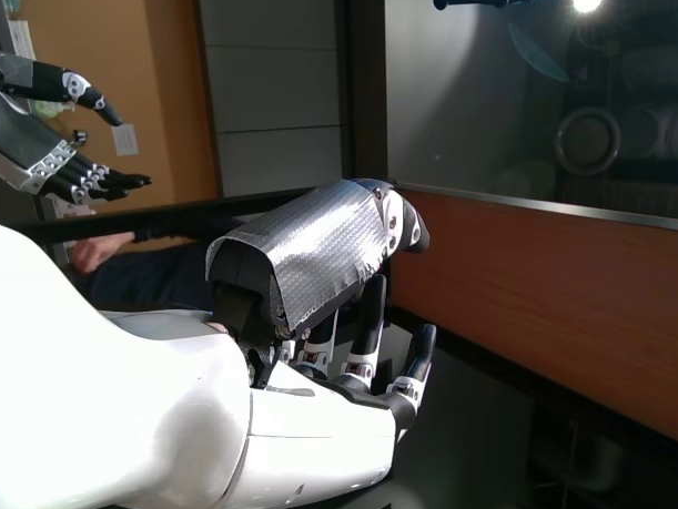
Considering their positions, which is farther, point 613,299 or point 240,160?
point 240,160

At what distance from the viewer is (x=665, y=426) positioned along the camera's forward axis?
0.502 metres

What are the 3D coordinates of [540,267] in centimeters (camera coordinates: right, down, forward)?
(28.6, 1.9, 61.2)

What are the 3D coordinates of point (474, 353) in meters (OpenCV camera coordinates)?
(0.231, 0.169, 0.739)

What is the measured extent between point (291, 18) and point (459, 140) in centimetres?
91.4

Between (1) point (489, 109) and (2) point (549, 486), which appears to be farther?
(2) point (549, 486)

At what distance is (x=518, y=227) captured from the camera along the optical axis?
2.071ft

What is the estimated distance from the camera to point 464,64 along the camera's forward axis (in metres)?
1.884

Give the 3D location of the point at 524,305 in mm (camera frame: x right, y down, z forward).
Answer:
(280, 77, 652)

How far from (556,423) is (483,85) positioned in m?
2.203

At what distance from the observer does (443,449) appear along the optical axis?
2.617 m

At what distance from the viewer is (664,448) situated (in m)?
0.503

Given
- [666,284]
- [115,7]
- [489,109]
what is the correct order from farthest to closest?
[489,109] → [115,7] → [666,284]

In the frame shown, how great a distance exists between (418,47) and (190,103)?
0.996 m

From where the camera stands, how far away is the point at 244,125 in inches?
76.22

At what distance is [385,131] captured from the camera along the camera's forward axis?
1.784 m

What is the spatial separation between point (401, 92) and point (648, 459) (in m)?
1.536

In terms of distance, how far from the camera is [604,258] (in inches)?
20.81

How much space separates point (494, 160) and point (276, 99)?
1.090 metres

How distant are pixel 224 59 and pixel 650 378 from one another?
1847 mm

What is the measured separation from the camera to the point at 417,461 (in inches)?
99.56

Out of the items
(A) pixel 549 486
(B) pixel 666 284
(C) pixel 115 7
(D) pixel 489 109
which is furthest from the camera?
(A) pixel 549 486

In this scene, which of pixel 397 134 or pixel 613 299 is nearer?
pixel 613 299
